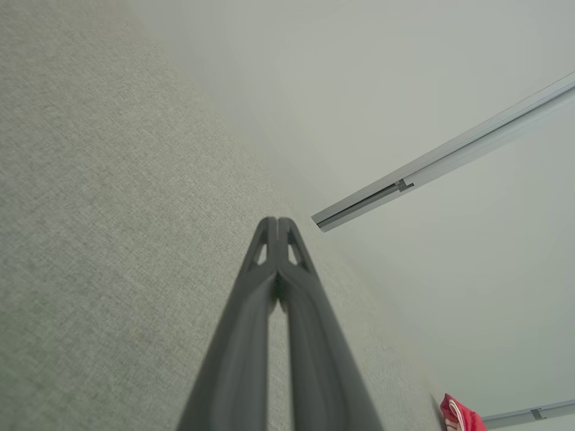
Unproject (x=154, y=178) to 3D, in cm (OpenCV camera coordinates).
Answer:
(-10.0, -2.8, 21.7)

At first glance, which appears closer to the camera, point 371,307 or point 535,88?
point 371,307

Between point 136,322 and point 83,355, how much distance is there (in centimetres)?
2.9

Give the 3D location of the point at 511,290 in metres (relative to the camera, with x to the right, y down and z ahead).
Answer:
(0.619, 0.207, 0.807)

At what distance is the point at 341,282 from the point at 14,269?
344 millimetres

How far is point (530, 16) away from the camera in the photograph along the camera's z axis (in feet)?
1.670

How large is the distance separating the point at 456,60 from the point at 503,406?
1187 mm

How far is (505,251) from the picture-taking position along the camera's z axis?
75.3 cm

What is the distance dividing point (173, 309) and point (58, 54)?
202 millimetres

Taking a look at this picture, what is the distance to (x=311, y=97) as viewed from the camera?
2.113ft

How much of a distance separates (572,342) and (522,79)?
2.650 feet

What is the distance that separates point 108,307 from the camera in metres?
0.153

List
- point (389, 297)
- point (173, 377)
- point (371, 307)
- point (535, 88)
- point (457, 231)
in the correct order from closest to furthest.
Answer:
point (173, 377)
point (371, 307)
point (535, 88)
point (457, 231)
point (389, 297)

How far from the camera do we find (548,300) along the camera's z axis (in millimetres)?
800

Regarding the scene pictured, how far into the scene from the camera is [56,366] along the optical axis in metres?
0.126

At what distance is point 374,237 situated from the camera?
80.0 centimetres

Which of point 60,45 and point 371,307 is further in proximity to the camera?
point 371,307

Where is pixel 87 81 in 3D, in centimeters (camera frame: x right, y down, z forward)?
(-15.0, -10.1, 21.1)

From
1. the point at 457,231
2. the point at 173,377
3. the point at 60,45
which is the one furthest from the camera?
the point at 457,231

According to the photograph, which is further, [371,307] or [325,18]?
[325,18]

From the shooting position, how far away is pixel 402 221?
2.499 feet

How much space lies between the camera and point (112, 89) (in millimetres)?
229

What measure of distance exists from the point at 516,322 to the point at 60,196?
1110 mm
